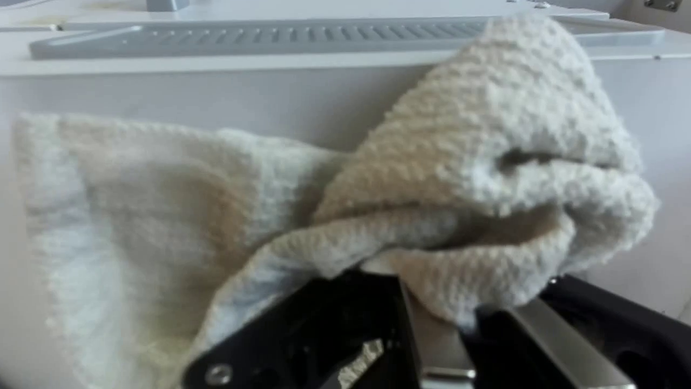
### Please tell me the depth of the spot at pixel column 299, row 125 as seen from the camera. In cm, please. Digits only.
10.2

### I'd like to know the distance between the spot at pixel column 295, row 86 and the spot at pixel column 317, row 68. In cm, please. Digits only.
0.7

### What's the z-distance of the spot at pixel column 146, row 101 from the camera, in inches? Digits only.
3.8

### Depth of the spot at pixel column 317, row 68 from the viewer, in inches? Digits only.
3.8

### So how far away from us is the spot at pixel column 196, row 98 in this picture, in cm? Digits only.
9.7

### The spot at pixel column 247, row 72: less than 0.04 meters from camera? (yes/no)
no

